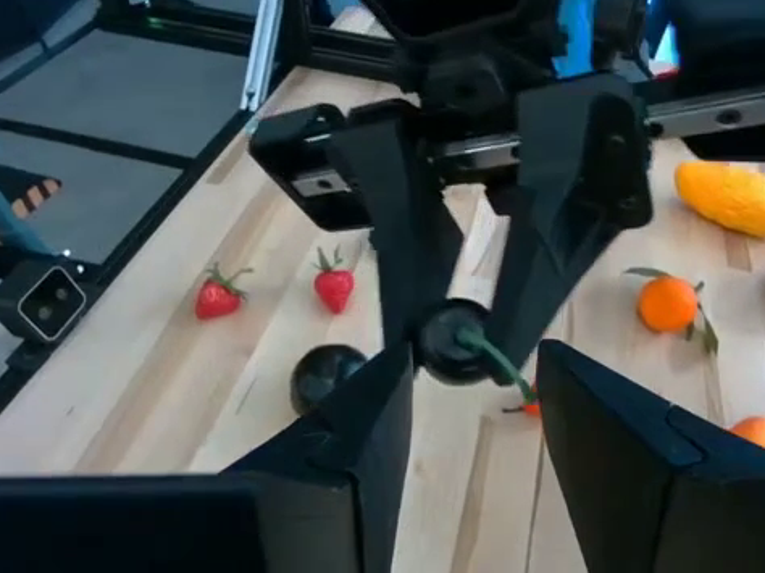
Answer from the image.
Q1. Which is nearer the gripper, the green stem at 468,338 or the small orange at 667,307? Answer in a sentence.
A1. That would be the green stem.

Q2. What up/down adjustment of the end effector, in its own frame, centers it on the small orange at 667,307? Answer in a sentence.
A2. Move 11.1 cm down.

